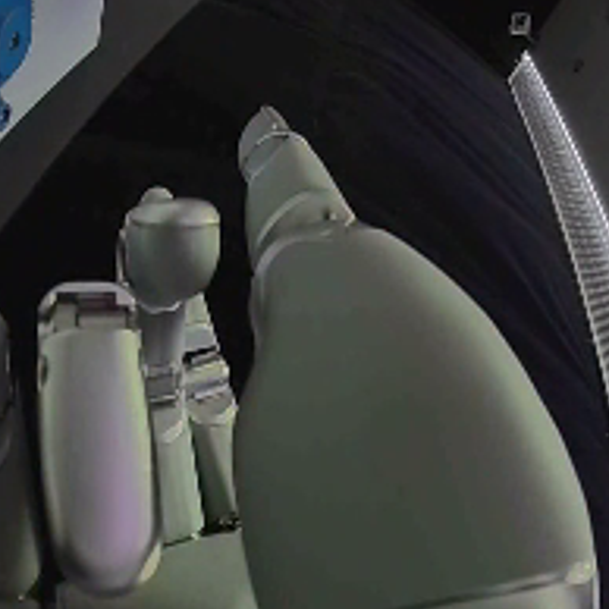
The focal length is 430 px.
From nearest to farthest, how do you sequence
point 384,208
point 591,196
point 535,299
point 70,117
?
point 70,117 < point 384,208 < point 535,299 < point 591,196

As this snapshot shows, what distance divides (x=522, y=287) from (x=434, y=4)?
6.208ft

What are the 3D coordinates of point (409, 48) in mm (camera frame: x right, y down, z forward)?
(507, -956, 1824)

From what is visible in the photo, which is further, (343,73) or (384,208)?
(343,73)

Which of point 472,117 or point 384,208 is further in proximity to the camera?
point 472,117

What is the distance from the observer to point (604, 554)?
2.890ft

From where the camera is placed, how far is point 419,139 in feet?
4.444

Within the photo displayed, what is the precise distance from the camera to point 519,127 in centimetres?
223.7

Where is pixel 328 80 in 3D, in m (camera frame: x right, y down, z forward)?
(0.077, -0.545, 1.218)

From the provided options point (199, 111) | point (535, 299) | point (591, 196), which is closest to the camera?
point (199, 111)

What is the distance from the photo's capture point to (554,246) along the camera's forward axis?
1.600 m

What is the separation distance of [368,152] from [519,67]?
2.172 m

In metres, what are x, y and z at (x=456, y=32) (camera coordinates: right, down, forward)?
(1.030, -1.423, 2.493)

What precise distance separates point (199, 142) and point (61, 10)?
0.544m

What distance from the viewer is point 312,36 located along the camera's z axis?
1324mm

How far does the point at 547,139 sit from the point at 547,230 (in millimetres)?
737

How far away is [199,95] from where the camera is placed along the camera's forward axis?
861mm

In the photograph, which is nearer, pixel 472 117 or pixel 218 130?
pixel 218 130

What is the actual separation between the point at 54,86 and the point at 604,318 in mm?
1767

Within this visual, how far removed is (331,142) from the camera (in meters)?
1.052

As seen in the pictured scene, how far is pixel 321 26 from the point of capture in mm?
1408

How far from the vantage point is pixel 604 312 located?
1425 millimetres

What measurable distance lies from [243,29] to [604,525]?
4.884ft
